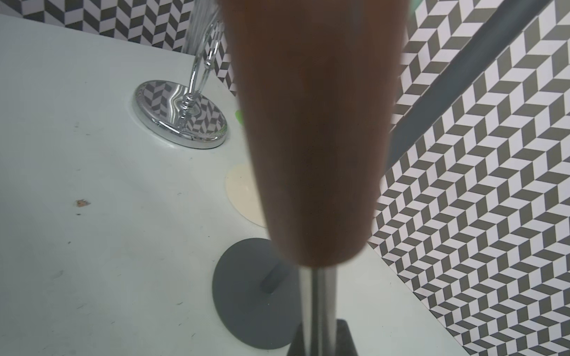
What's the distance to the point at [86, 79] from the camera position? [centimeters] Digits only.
40.2
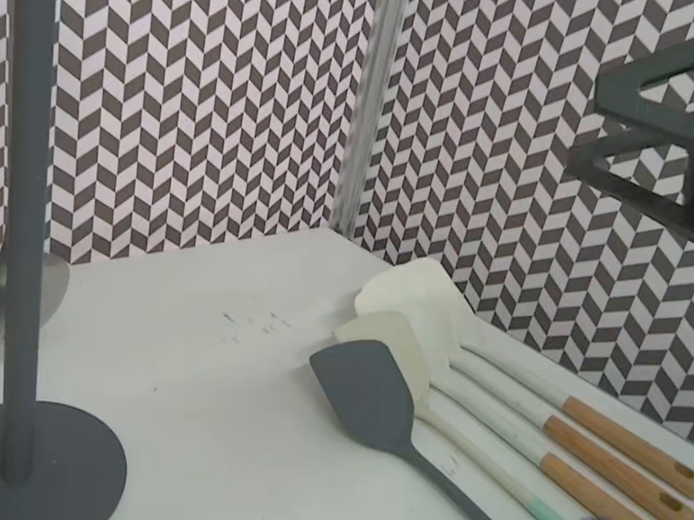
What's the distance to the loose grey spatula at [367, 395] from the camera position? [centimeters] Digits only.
50.2
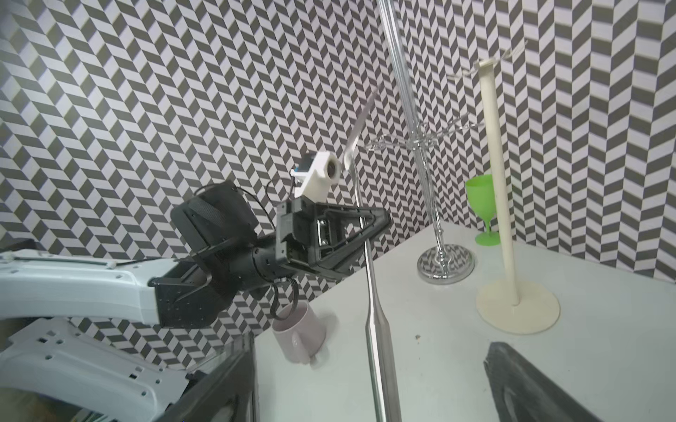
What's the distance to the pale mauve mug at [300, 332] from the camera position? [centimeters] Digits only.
50.5
